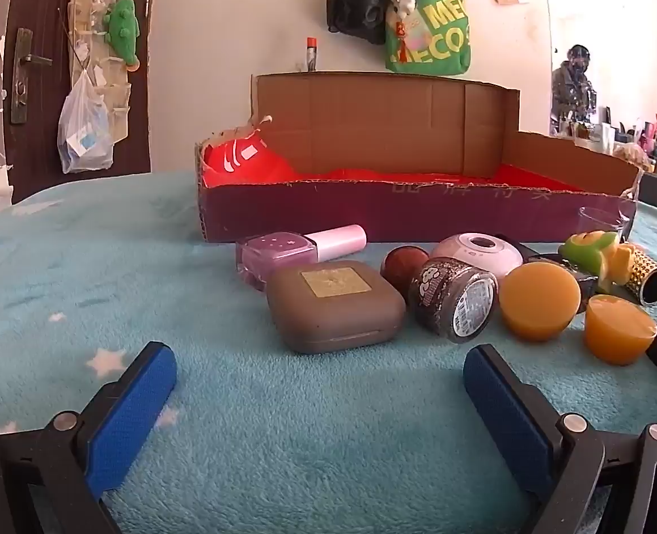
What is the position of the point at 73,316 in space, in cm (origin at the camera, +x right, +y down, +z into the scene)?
(-12.0, 2.5, 13.2)

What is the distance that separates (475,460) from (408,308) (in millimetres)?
79

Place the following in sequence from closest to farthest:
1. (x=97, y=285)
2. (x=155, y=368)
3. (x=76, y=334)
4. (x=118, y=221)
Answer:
(x=155, y=368) < (x=76, y=334) < (x=97, y=285) < (x=118, y=221)

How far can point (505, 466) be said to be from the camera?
7.4cm

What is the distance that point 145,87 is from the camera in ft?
3.89

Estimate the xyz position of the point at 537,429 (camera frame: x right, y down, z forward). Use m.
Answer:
(0.048, 0.038, 0.064)

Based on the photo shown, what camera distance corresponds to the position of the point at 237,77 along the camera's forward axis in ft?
3.96

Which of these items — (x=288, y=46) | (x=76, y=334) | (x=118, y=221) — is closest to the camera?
(x=76, y=334)

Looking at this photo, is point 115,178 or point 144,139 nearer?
point 115,178

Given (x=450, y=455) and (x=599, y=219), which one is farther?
(x=599, y=219)

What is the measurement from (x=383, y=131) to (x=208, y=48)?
3.741 feet

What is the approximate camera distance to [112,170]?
1054 millimetres

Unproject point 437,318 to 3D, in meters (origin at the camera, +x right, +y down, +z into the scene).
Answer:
(0.042, 0.020, 0.128)

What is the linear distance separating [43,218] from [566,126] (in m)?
1.80

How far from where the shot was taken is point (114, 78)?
0.91 m

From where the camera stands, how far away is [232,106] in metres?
1.26

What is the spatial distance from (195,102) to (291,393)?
144.5 cm

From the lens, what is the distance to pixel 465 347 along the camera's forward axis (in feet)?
0.41

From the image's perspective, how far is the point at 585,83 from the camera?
114.4cm

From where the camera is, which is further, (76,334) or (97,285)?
(97,285)

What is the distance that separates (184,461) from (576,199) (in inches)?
10.84

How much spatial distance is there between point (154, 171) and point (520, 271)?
5.089ft

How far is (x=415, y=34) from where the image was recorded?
3.210 feet
